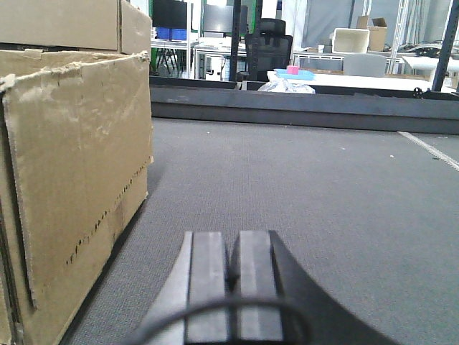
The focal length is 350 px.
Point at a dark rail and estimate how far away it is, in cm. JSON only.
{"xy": [300, 107], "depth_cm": 92.0}
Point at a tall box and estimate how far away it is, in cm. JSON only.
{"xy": [79, 158], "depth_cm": 27.7}
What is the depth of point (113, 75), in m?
0.342
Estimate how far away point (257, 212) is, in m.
0.485
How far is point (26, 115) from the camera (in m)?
0.204
